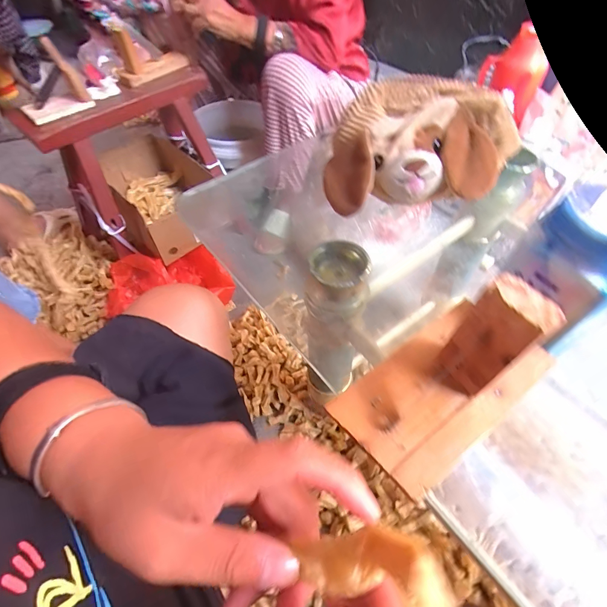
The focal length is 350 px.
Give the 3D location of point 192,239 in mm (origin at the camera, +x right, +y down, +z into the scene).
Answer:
(-256, -146, 802)

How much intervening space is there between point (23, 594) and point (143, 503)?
0.07m

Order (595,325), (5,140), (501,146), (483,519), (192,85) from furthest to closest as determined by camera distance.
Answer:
1. (5,140)
2. (192,85)
3. (595,325)
4. (483,519)
5. (501,146)

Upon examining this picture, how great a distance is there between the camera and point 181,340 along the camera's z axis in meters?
0.39

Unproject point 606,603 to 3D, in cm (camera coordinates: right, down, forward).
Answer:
(45.6, 45.0, 52.5)

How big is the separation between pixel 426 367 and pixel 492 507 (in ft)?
1.53

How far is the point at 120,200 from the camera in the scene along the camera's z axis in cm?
77.3

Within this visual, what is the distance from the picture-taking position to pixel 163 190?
36.84 inches

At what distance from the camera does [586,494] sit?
0.60m

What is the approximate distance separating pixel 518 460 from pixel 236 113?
44.46 inches

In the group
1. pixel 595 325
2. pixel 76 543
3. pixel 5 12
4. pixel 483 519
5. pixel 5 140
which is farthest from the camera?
pixel 5 140

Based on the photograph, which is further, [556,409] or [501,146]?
[556,409]

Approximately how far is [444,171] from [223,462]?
384 mm

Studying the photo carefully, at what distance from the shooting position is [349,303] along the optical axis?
0.42 metres

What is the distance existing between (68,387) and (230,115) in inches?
41.23

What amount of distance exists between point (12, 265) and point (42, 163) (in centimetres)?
60.6

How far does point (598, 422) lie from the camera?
0.70 meters

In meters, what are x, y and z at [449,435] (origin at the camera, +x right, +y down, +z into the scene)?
(0.106, 0.096, 0.254)

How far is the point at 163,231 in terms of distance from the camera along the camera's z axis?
766 millimetres

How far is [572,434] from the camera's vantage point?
2.215ft

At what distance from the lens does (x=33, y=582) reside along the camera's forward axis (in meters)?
0.17

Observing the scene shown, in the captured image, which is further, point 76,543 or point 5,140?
point 5,140

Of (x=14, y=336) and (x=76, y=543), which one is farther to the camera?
(x=14, y=336)
